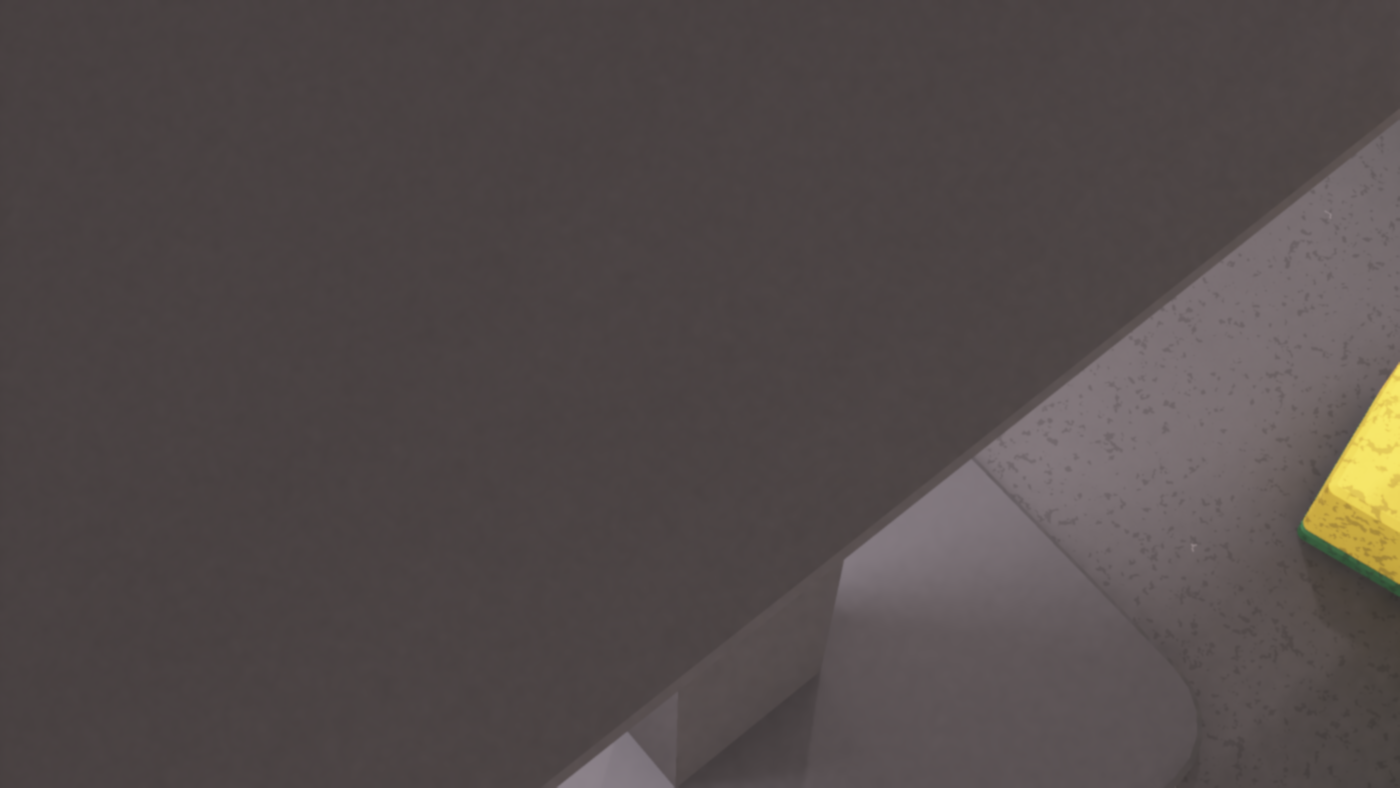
| viewer distance to the spot at pixel x=423, y=46 | 21.7 centimeters. |
| distance camera to the spot at pixel x=972, y=469 | 64.7 centimeters. |
| measured distance the spot at pixel x=930, y=585 to the spot at pixel x=1251, y=611 | 9.9 centimeters. |
| range to the spot at pixel x=930, y=585 | 63.0 centimeters. |
